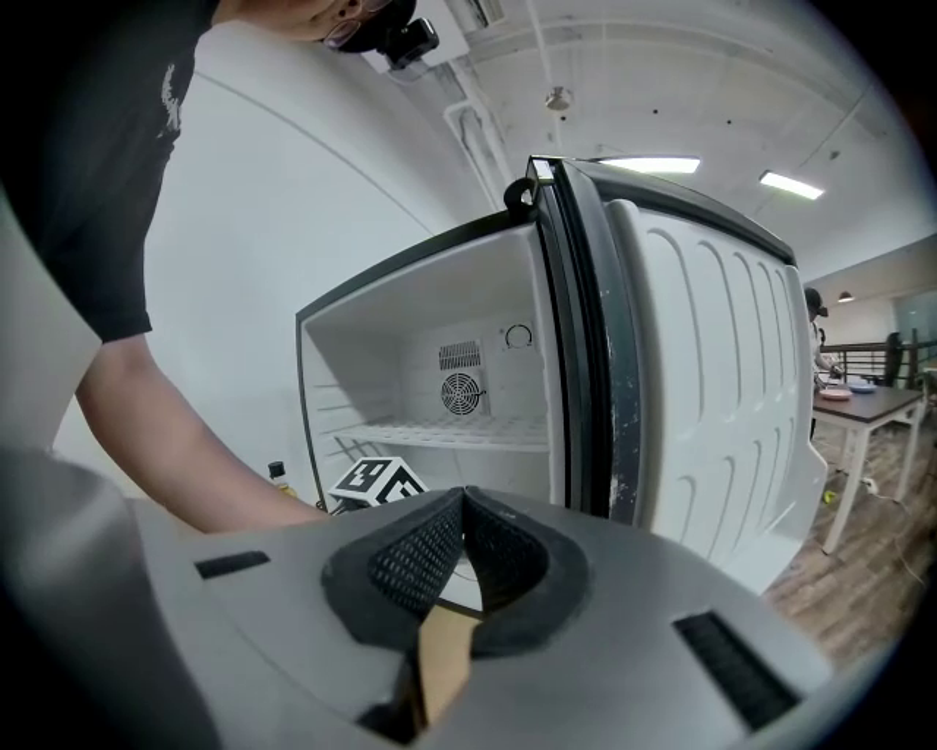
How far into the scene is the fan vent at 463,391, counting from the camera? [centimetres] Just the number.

39.3

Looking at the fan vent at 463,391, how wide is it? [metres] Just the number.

0.073

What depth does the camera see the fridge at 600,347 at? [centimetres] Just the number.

10.2

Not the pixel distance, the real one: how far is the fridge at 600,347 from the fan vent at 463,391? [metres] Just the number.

0.304

